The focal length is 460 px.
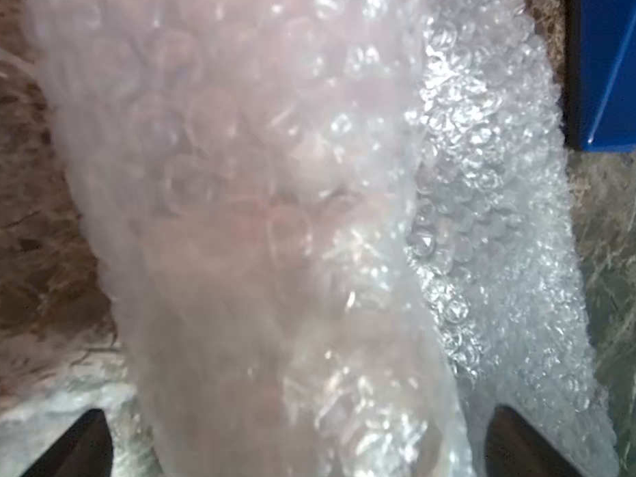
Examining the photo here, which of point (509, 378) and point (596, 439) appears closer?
point (509, 378)

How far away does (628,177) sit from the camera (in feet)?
0.972

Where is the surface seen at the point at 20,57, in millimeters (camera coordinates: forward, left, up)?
(96, 67, 38)

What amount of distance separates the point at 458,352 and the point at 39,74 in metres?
0.180

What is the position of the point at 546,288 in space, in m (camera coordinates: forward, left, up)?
(0.244, -0.115, -0.022)

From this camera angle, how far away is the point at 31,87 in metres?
0.099

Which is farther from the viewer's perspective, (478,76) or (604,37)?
(604,37)

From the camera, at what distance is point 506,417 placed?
0.095 m

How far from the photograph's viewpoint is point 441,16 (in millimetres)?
176

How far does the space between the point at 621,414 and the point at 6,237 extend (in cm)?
35.4

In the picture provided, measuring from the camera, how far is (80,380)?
0.378 ft

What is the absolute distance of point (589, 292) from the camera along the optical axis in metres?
0.275

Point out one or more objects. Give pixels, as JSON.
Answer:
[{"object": "vase", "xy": [219, 57]}]

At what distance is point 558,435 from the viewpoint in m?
0.264

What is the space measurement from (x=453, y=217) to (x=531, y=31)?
0.101 meters

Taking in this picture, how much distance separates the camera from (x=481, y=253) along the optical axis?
206 millimetres

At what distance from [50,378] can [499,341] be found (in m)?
0.182

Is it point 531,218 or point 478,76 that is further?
point 531,218
